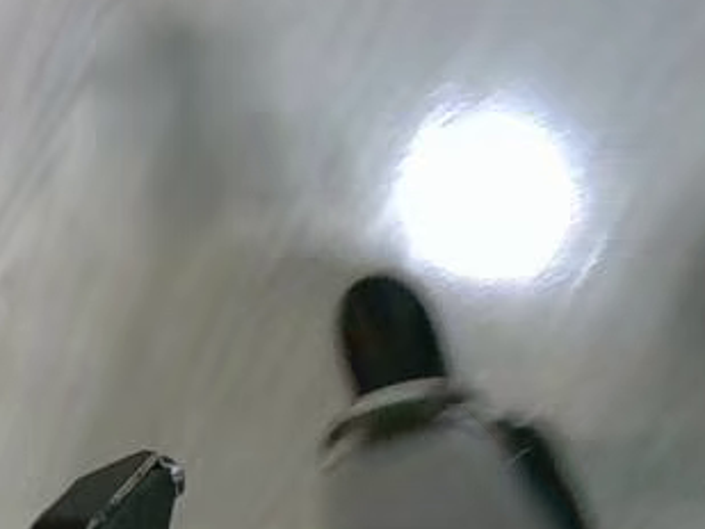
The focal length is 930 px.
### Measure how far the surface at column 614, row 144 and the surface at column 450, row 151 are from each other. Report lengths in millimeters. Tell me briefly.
Looks like 100 millimetres.

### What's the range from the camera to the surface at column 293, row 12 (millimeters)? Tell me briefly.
Approximately 572 millimetres.

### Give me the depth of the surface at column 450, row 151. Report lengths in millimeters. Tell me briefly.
The depth is 574 millimetres.

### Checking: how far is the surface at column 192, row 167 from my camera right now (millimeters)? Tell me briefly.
579 millimetres or so.

